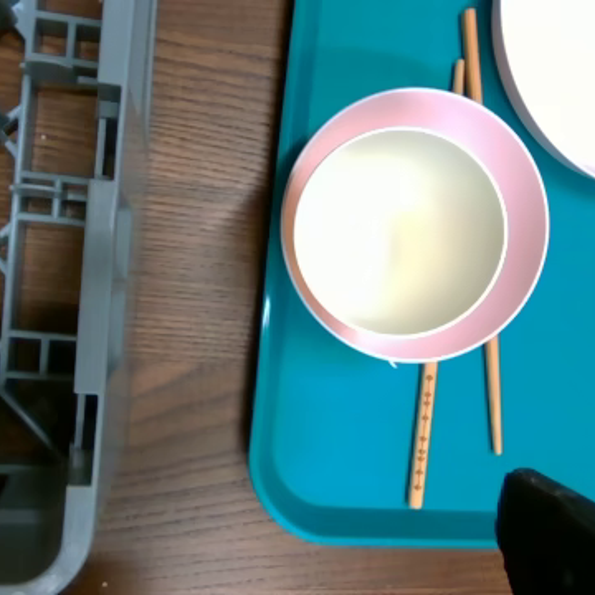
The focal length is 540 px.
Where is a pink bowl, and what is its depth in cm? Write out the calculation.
Position in the image: (432, 109)
Edges: (414, 88), (414, 361)
Size in the image = 361 − 88 = 273 px
Physical size ≈ 11.6 cm
Distance = focal length × physical size ÷ size in the image = 540 × 11.6 ÷ 273 = 22.9 cm
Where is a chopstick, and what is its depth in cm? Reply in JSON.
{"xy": [498, 445], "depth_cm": 29.7}
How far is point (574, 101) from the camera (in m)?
0.294
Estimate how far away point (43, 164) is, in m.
0.253
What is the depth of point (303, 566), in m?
0.287
